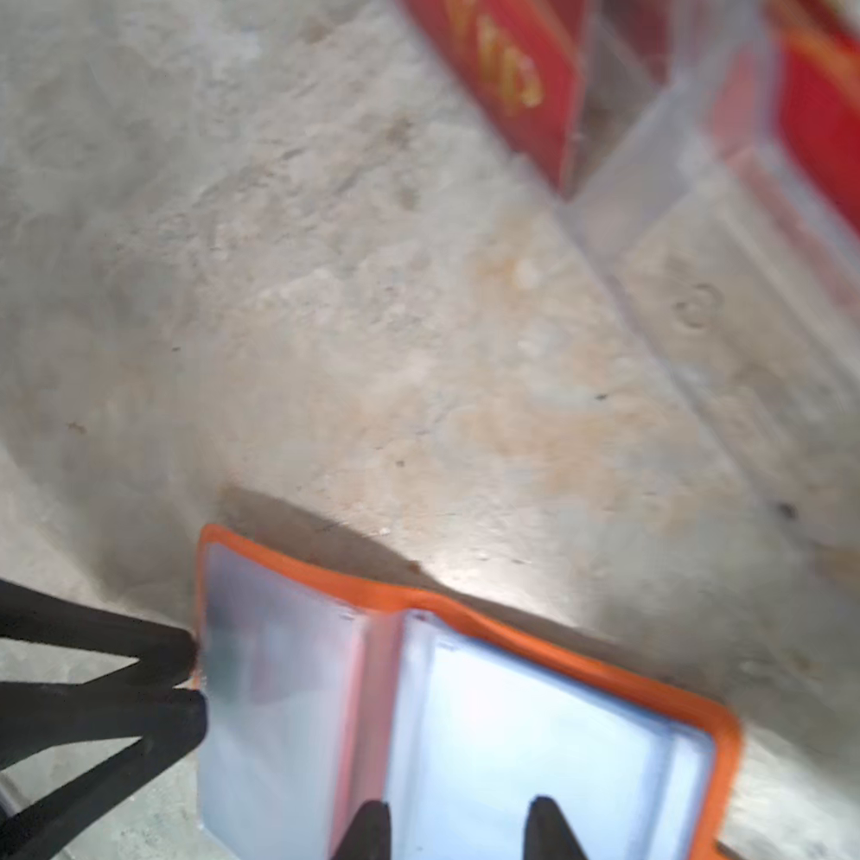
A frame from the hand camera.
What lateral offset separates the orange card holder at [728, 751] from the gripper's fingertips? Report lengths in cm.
5.8 right

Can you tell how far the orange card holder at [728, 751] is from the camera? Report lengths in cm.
11.8

